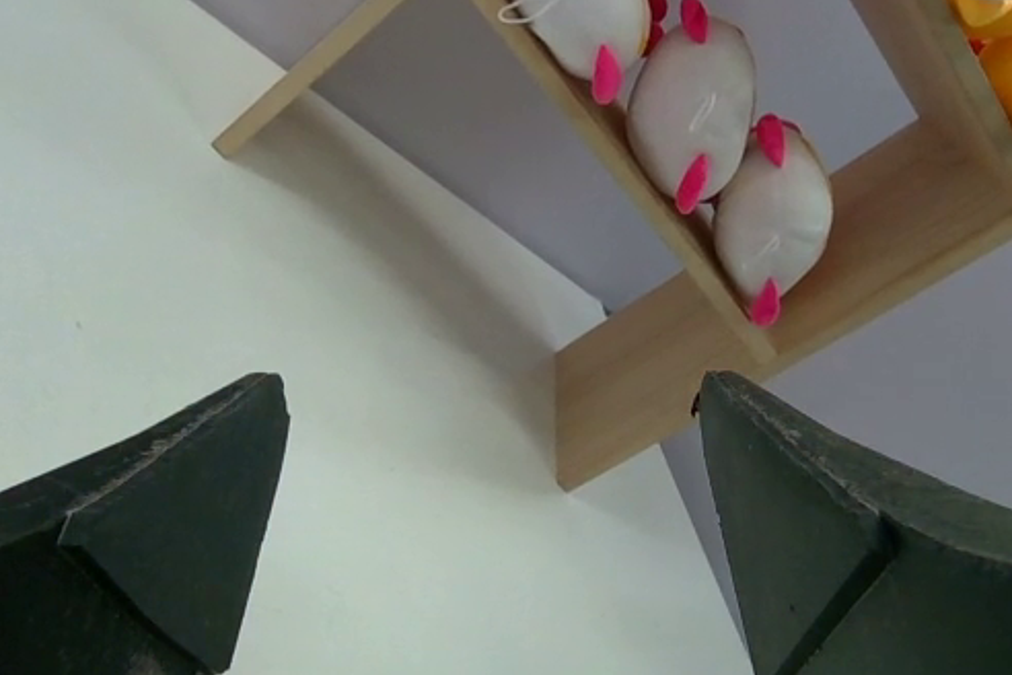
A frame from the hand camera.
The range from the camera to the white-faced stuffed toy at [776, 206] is 553 mm.
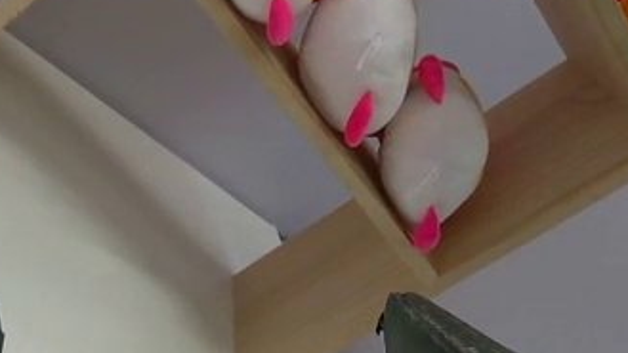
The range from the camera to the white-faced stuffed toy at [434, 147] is 558 mm.
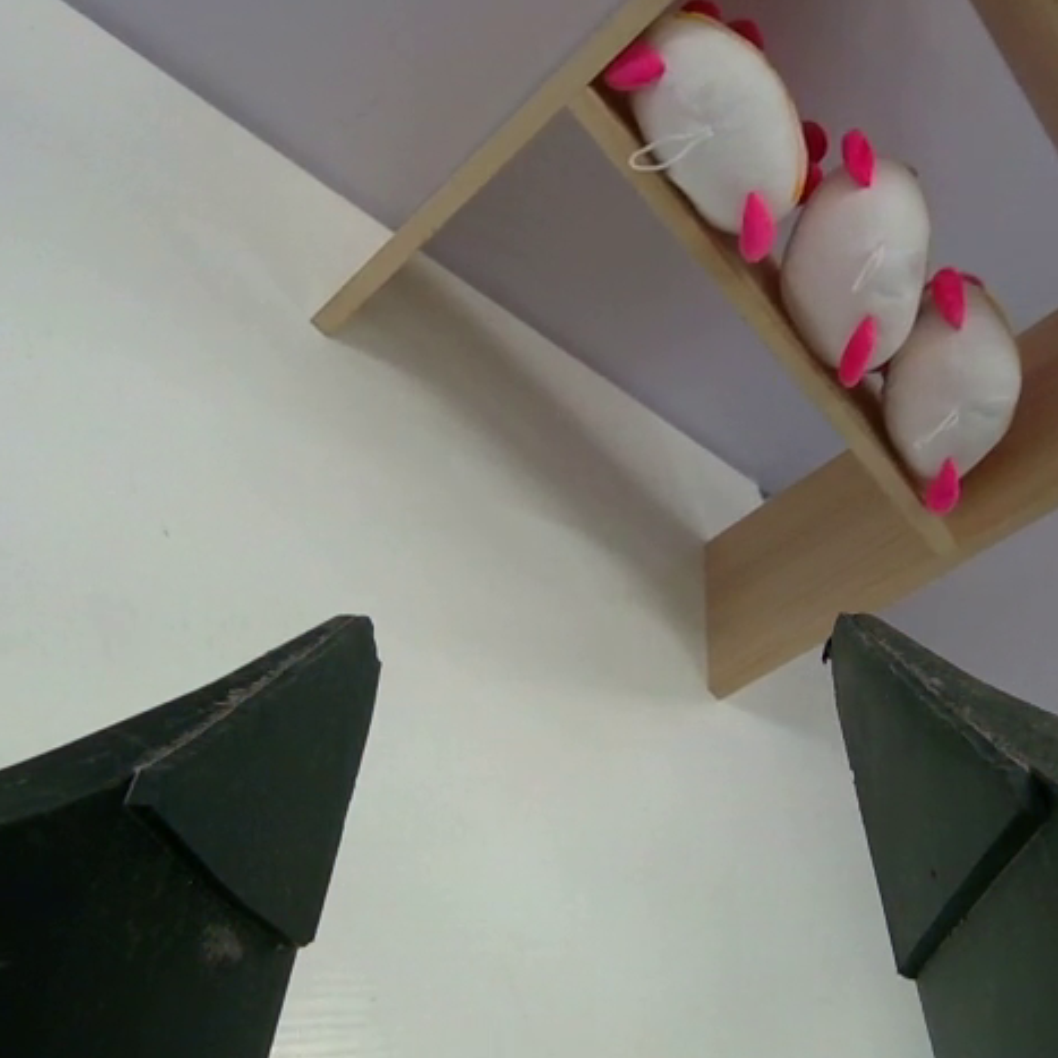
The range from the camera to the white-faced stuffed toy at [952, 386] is 529 mm.
